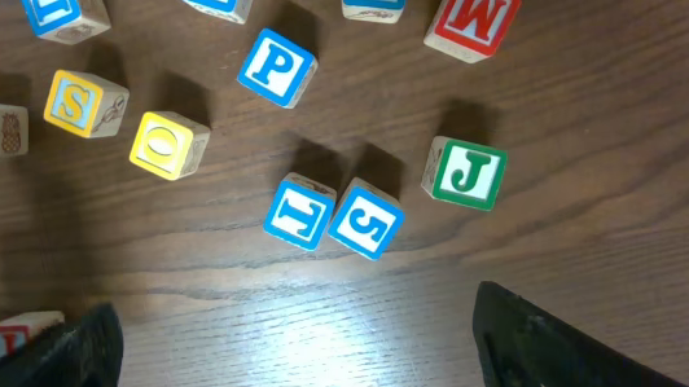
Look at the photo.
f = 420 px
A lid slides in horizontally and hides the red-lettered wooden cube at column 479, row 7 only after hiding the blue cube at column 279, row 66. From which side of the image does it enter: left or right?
left
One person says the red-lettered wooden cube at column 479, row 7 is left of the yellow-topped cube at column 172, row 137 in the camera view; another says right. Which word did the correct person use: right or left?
right
